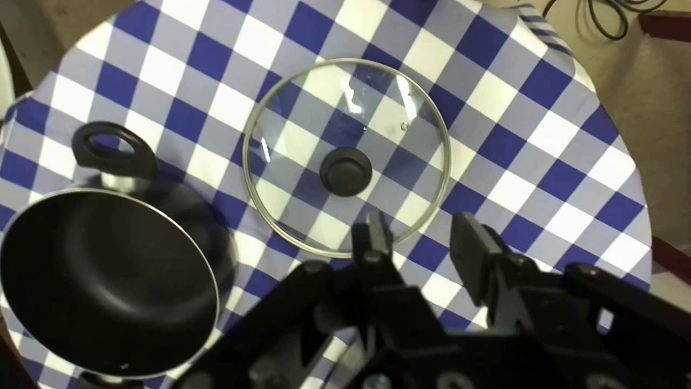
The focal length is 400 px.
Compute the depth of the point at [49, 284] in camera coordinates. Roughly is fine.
51 centimetres
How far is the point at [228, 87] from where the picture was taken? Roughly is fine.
48 centimetres
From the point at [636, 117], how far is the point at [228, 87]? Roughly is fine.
127 centimetres
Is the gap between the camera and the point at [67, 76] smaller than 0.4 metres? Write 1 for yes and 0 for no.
0
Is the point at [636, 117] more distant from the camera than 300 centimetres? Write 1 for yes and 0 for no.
0
